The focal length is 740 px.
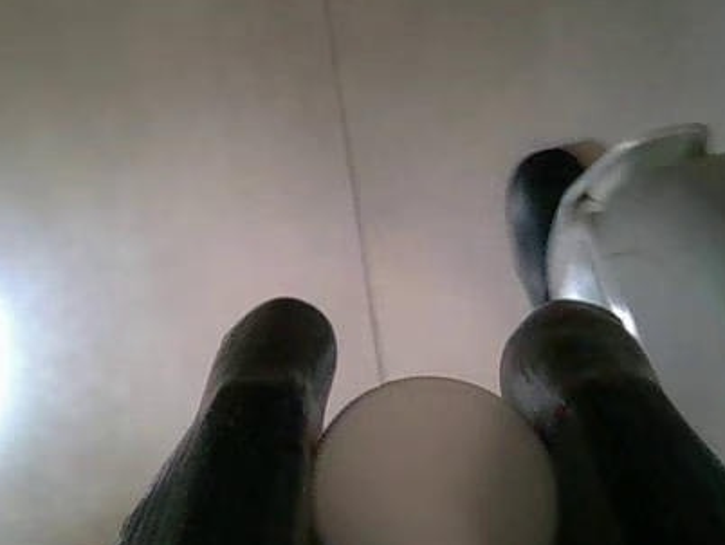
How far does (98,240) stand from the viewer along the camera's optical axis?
655mm

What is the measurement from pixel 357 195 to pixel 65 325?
29.8 centimetres

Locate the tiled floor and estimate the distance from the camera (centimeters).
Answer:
[143, 92], 62.9 centimeters

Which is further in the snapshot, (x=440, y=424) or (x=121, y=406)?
(x=121, y=406)

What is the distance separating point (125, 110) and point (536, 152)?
347 mm

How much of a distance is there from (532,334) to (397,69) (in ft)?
1.745

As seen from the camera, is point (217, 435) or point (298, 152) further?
point (298, 152)

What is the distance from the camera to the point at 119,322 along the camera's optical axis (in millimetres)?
661

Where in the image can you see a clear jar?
(437, 508)

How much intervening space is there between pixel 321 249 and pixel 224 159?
0.112 metres

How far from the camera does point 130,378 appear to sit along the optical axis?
26.24 inches

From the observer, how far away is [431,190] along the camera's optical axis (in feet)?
1.974

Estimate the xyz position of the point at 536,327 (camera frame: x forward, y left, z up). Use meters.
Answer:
(0.092, -0.022, -0.007)

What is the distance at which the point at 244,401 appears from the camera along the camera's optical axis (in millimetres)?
76

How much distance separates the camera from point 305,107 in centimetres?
60.9

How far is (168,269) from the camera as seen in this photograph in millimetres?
646

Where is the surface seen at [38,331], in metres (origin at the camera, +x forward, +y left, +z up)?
(0.677, 0.300, -0.055)

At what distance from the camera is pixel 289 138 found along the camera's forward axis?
0.614 metres
